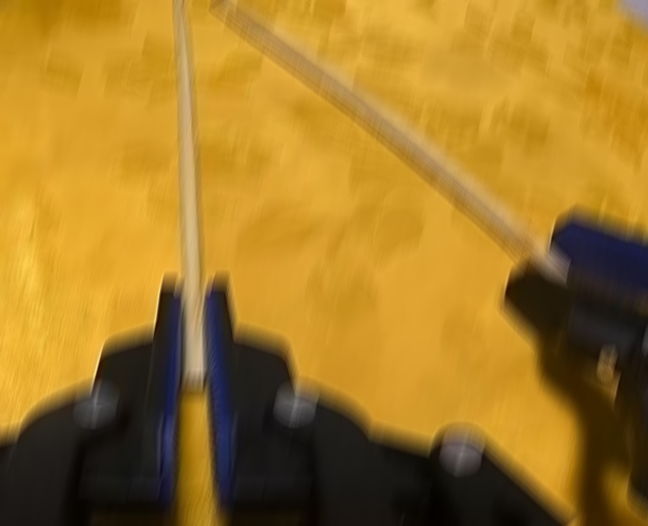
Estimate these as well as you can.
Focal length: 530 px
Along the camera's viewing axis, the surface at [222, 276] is 14.1 centimeters out.
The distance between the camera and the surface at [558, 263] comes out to 16.7 centimeters.
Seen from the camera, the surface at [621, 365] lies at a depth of 11.8 centimeters.
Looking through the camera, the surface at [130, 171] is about 15.7 centimeters away.
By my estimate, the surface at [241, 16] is 22.5 centimeters from the camera.
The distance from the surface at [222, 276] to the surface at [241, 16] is 14.4 centimeters.
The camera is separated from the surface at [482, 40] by 26.1 centimeters.
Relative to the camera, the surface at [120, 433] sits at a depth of 7.8 centimeters.
